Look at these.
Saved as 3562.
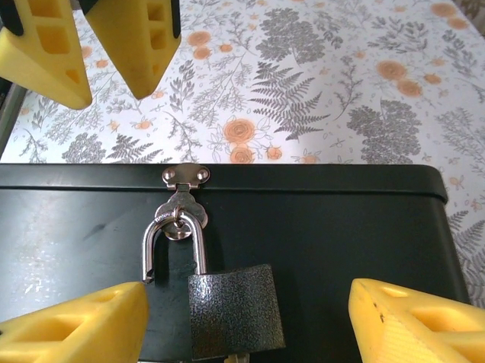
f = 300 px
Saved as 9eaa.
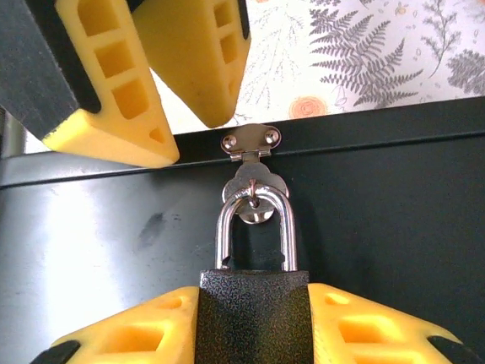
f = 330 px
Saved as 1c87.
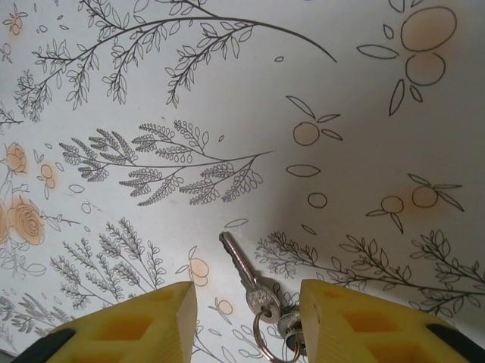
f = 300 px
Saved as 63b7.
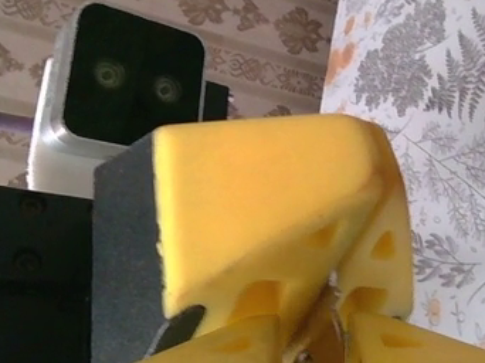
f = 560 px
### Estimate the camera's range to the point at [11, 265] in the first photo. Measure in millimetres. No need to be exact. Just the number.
126

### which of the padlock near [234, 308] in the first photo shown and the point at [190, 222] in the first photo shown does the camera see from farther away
point at [190, 222] in the first photo shown

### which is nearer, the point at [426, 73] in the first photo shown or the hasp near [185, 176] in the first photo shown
hasp near [185, 176] in the first photo shown

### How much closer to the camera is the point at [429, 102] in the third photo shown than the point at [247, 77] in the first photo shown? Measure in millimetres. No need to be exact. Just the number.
354

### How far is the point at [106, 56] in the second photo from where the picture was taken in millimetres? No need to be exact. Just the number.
87

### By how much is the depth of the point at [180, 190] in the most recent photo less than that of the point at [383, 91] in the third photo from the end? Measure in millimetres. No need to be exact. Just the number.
230

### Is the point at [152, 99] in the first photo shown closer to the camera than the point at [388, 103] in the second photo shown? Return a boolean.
False

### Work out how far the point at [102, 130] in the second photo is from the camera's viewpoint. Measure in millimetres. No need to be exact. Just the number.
87

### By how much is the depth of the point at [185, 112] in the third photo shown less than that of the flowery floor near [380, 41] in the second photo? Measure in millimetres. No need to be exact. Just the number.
228

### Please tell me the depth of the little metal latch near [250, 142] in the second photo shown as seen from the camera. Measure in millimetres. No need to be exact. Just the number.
123

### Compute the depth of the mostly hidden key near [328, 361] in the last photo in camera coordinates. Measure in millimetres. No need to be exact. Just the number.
101

